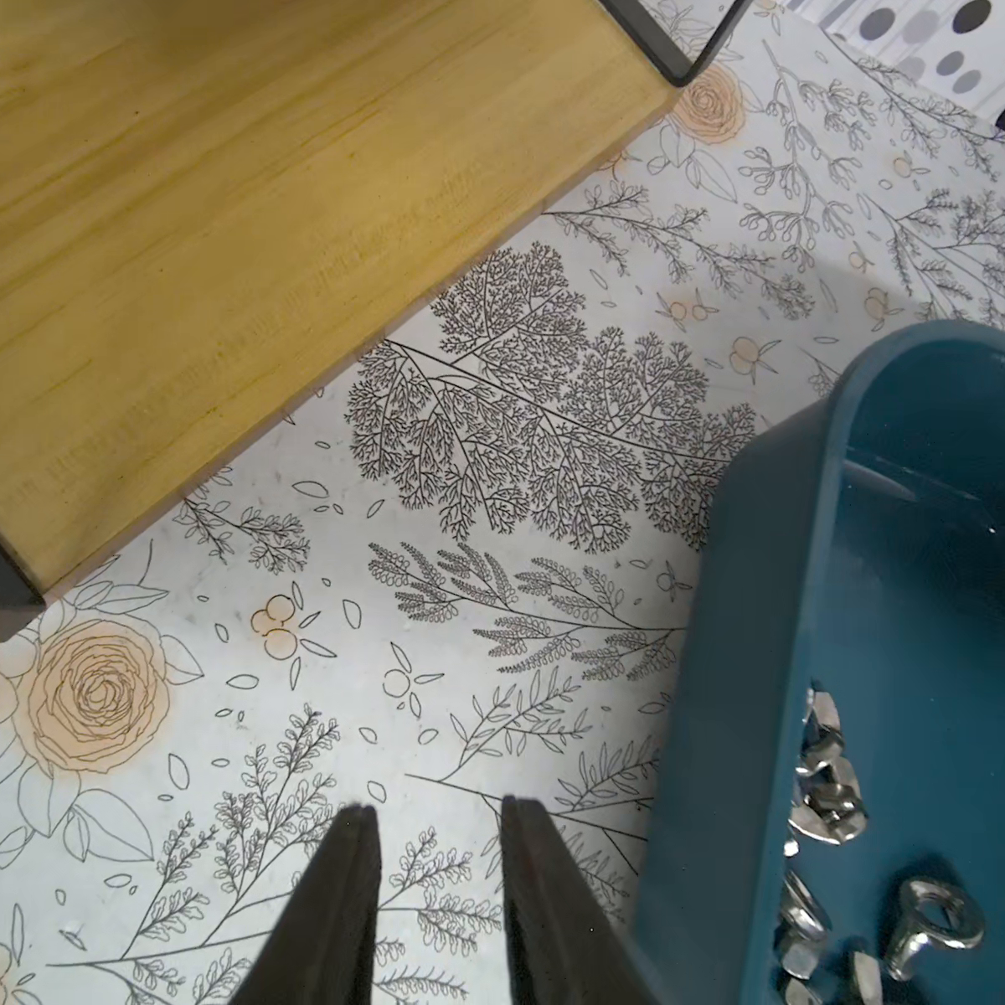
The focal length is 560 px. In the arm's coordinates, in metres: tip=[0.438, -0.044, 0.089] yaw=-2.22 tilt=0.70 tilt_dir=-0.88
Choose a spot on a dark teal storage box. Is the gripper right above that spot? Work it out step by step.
Dark teal storage box: at (966, 549)
Where the gripper would land: (380, 742)
Error right in the image ≈ 0.222 m
Error up in the image ≈ 0.057 m
Image right, in the arm's axes = (cos(yaw), sin(yaw)) = (cos(-2.22), sin(-2.22)) = (-0.605, -0.797)
Image up, in the arm's axes = (-sin(yaw), cos(yaw)) = (0.797, -0.605)
Move = error right * image right + error up * image up = 0.222 * (-0.605, -0.797) + 0.057 * (0.797, -0.605) = (-0.089, -0.211) m
New position = tip + move = (0.438, -0.044) + (-0.089, -0.211) = (0.349, -0.255) m
Length of the move = sqrt((-0.089)^2 + (-0.211)^2) = 0.229 m
Lined up (within 0.02 m)? 0.229 >= 0.02, so no
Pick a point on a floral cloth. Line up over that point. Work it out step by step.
Floral cloth: at (27, 822)
Where the gripper would land: (380, 742)
Error right in the image ≈ -0.094 m
Error up in the image ≈ -0.016 m
Image right, in the arm's axes = (cos(yaw), sin(yaw)) = (cos(-2.22), sin(-2.22)) = (-0.605, -0.797)
Image up, in the arm's axes = (-sin(yaw), cos(yaw)) = (0.797, -0.605)
Move = error right * image right + error up * image up = -0.094 * (-0.605, -0.797) + (-0.016) * (0.797, -0.605) = (0.044, 0.085) m
New position = tip + move = (0.438, -0.044) + (0.044, 0.085) = (0.482, 0.041) m
Length of the move = sqrt(0.044^2 + 0.085^2) = 0.096 m
Lined up to begin with (within 0.02 m)? 0.096 >= 0.02, so no
